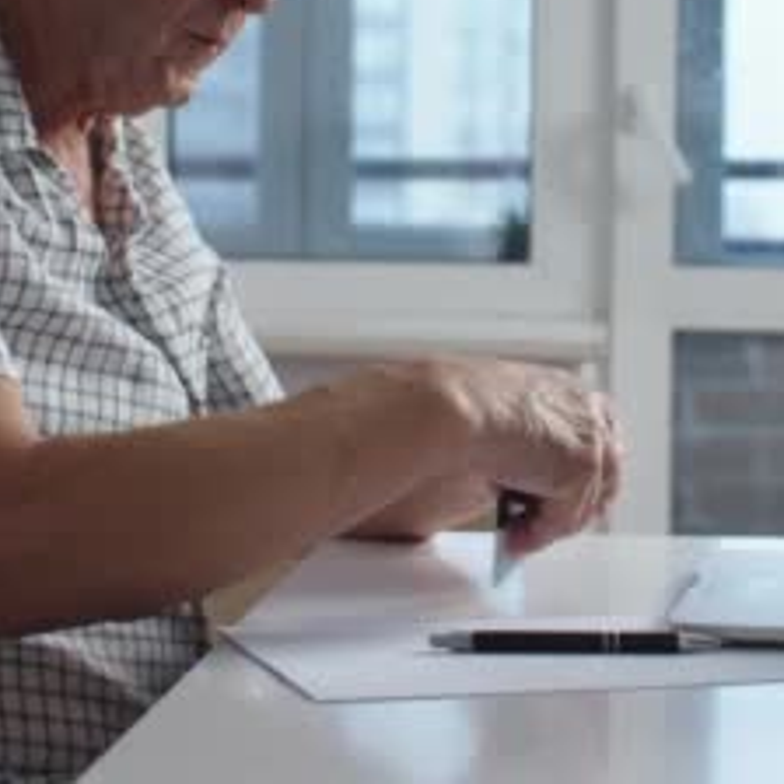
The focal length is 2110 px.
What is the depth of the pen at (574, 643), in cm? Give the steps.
Edges: (428, 641), (717, 641)
Actual size across the line of sight ~ 14.4 cm
Apparent size = 717 - 428 = 289 px
Depth = focal length * actual size / apparent size = 2110 * 14.4 / 289 = 105.1 cm
